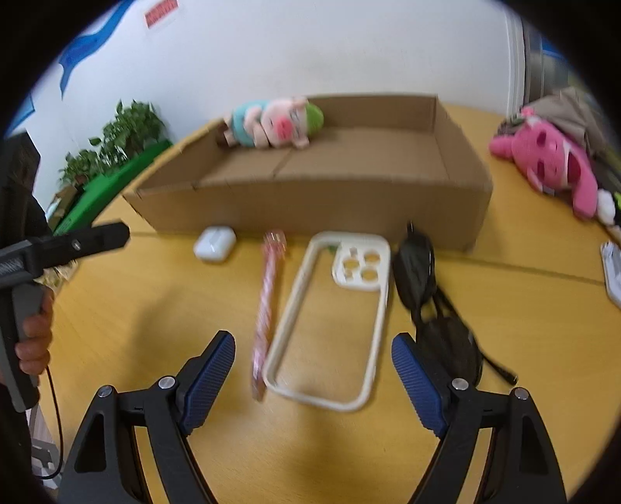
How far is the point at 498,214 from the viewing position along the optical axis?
0.22 meters

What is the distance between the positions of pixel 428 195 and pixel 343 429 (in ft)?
0.57

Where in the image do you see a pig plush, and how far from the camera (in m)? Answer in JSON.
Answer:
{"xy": [272, 124], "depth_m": 0.368}

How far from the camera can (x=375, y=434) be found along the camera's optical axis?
0.12 metres

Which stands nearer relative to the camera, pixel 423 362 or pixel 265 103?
pixel 423 362

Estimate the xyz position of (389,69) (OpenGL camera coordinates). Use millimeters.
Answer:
(276, 707, -597)

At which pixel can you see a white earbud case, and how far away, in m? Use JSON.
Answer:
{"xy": [214, 243], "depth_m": 0.244}

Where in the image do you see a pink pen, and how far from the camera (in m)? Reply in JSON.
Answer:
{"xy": [268, 306], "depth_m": 0.201}

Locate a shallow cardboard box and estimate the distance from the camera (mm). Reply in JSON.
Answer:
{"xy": [311, 206], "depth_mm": 201}

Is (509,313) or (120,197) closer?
(509,313)

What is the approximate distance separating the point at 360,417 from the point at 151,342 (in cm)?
21.0

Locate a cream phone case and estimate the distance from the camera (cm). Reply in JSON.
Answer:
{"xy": [338, 313], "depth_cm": 18.7}

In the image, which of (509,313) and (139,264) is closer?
(509,313)

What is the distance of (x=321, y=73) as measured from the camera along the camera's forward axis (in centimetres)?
67.9

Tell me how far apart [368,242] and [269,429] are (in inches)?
7.06

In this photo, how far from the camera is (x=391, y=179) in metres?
0.16

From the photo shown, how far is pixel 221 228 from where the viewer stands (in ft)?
0.85

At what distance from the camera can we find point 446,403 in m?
0.06

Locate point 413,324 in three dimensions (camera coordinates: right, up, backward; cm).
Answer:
(7.6, -4.2, -16.3)

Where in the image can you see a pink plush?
(551,167)

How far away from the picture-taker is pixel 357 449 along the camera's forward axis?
0.387ft

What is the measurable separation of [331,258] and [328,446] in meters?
0.16

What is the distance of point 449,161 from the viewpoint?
10.39 inches
